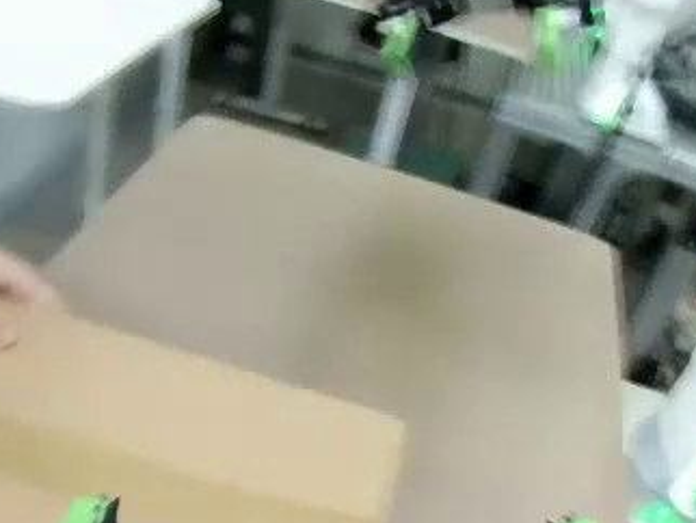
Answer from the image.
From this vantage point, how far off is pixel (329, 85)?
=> 3.126 m
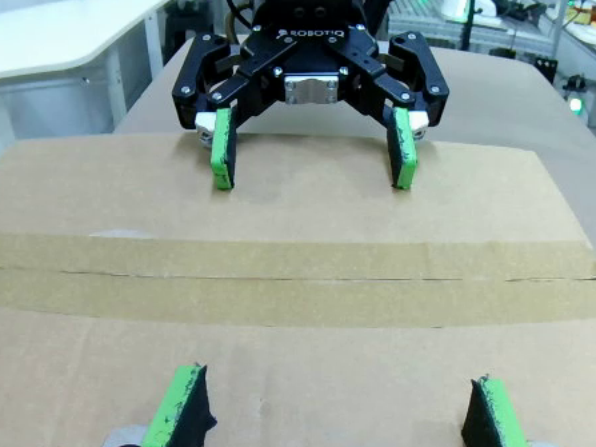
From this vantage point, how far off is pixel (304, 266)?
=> 0.204 m
